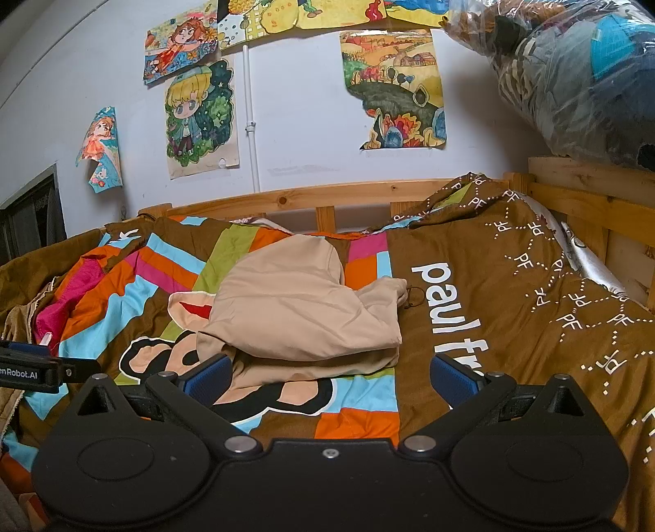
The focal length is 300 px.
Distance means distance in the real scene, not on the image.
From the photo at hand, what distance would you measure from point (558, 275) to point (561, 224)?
0.20 metres

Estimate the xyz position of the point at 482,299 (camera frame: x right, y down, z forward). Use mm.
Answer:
(235, 27, 444)

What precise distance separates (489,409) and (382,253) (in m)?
0.58

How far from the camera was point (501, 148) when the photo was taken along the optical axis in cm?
71.1

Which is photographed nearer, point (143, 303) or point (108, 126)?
point (143, 303)

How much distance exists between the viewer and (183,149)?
0.82 metres

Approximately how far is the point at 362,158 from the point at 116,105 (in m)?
0.93

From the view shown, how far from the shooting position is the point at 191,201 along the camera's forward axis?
877 mm

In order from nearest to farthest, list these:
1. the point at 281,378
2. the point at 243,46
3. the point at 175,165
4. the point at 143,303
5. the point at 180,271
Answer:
1. the point at 281,378
2. the point at 143,303
3. the point at 180,271
4. the point at 243,46
5. the point at 175,165

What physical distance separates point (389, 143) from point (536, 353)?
2.162 ft

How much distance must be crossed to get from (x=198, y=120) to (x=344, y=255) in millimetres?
633

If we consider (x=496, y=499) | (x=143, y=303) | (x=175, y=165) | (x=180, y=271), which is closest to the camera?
(x=496, y=499)

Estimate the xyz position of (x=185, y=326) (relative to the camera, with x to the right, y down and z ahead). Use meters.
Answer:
(-0.269, 0.081, 0.512)

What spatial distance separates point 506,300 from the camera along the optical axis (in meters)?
0.41

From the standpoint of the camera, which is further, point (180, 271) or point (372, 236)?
point (372, 236)

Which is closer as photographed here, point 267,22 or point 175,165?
point 267,22

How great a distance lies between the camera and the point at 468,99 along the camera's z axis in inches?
26.67

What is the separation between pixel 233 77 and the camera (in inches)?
28.80

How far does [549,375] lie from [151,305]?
24.59 inches

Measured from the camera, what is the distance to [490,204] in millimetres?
561

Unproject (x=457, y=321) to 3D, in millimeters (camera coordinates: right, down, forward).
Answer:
(188, 59, 436)

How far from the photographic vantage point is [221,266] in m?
0.65

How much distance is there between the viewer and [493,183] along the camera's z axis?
577mm
